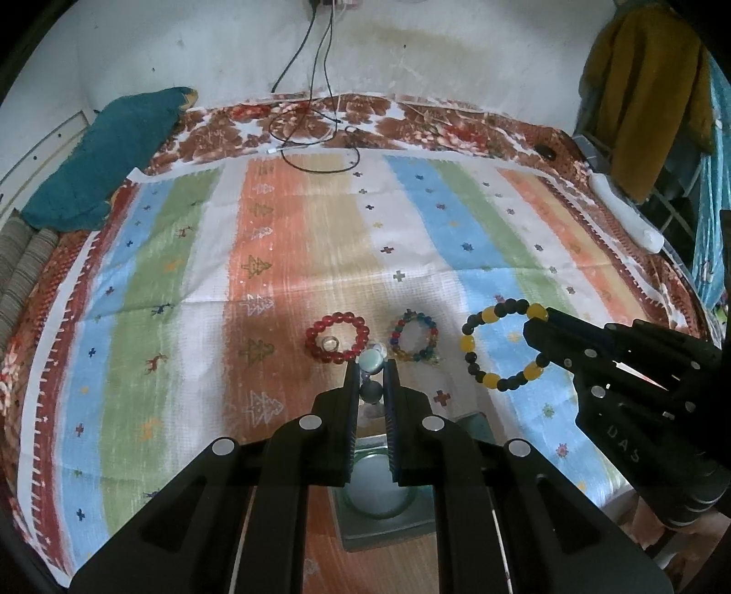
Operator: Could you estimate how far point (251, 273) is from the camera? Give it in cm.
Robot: about 35.6 cm
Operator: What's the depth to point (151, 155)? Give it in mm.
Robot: about 518 mm
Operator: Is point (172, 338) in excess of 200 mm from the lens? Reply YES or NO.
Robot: YES
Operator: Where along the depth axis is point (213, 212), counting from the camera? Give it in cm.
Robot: about 42.5 cm
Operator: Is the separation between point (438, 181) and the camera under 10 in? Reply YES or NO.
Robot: NO
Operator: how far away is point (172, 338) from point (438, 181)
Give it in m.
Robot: about 0.584 m
